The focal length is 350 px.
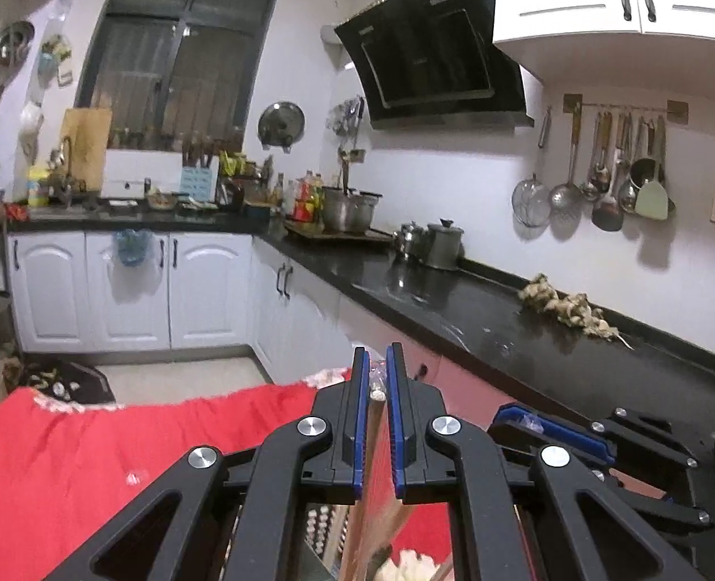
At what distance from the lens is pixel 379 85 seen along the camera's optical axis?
4.653 feet

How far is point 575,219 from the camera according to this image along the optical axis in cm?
90.1

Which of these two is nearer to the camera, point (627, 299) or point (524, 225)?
point (627, 299)

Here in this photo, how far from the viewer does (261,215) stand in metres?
1.826

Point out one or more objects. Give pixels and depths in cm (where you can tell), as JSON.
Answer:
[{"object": "black counter", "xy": [486, 307], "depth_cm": 84.5}, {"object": "red flowered cloth", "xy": [89, 460]}]

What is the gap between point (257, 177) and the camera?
195.4 centimetres

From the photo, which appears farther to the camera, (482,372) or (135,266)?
(135,266)

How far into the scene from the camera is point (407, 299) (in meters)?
0.816

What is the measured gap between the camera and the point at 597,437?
0.115 m

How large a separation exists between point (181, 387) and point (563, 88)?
1.935 metres

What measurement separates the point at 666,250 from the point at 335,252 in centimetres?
106.5

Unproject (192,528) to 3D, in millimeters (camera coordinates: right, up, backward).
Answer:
(-31, -45, -49)

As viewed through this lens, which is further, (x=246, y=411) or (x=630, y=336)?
(x=630, y=336)

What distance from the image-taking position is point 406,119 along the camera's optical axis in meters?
1.390

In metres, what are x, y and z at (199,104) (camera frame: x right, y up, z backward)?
(-0.989, 1.131, -1.772)

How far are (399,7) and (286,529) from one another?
1.445 metres

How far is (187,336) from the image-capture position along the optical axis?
1.588m

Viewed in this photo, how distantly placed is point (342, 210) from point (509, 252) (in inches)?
26.44
